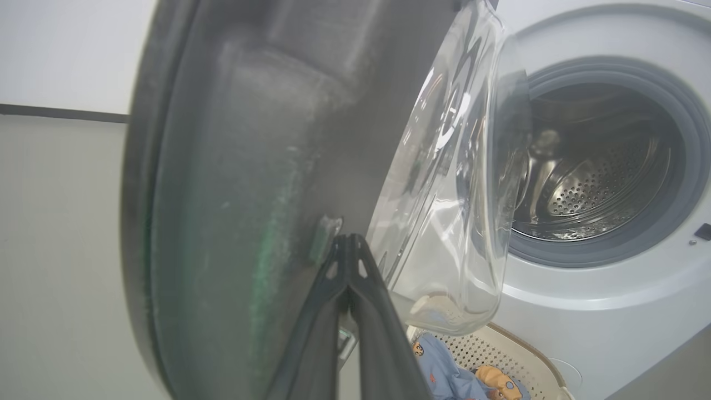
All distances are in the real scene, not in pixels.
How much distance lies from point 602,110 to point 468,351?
1.646ft

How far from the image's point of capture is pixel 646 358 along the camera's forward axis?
0.43m

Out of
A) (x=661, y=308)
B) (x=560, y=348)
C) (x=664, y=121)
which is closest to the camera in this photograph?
(x=664, y=121)

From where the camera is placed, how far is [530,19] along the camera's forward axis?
1.137 ft

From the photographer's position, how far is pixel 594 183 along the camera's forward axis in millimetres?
434

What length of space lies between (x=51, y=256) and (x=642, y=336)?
3.655ft

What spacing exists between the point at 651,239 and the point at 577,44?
30.7cm

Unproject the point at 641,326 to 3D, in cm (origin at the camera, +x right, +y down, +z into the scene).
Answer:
(46.2, 21.5, 42.2)

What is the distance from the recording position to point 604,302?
0.45 meters

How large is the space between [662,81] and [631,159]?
11.5cm

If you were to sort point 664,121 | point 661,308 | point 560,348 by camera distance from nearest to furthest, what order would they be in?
point 664,121
point 661,308
point 560,348

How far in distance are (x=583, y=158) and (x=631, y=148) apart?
0.200 ft

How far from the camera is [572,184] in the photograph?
1.490 ft

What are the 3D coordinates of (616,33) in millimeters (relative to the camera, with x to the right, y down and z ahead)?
(324, -201, 324)

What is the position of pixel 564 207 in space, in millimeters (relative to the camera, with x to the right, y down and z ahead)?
(359, 23, 469)

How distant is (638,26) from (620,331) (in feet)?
1.53

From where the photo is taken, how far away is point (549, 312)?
488mm

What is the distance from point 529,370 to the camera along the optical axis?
0.51 metres

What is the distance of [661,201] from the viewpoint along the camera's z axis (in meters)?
0.37

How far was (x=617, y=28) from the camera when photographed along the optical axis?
321 millimetres

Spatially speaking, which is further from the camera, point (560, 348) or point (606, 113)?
point (560, 348)

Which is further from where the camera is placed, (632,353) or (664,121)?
(632,353)

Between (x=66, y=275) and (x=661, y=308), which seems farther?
(x=66, y=275)
